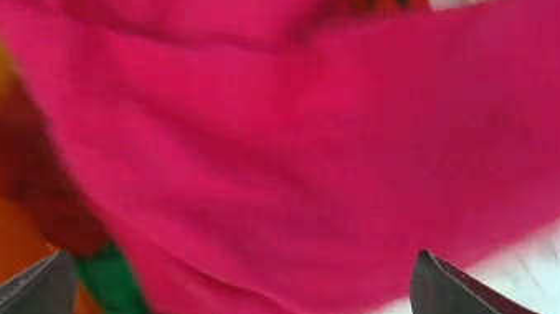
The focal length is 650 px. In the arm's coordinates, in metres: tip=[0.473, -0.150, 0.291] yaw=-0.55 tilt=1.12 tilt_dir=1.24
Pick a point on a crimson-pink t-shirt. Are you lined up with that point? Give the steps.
Crimson-pink t-shirt: at (301, 147)
Spot straight below the gripper: (373, 290)
Gap right in the image ≈ -0.039 m
Gap up in the image ≈ 0.072 m
Image right, in the arm's axes = (cos(yaw), sin(yaw)) = (cos(-0.55), sin(-0.55)) = (0.853, -0.523)
Image up, in the arm's axes = (-sin(yaw), cos(yaw)) = (0.523, 0.853)
Move = gap right · image right + gap up · image up = -0.039 · (0.853, -0.523) + 0.072 · (0.523, 0.853) = (0.004, 0.082) m
Target = tip + move = (0.473, -0.150) + (0.004, 0.082) = (0.477, -0.068) m
Length of the move = √(0.004² + 0.082²) = 0.082 m
Lined up (within 0.02 m)? 0.082 ≥ 0.02, so no
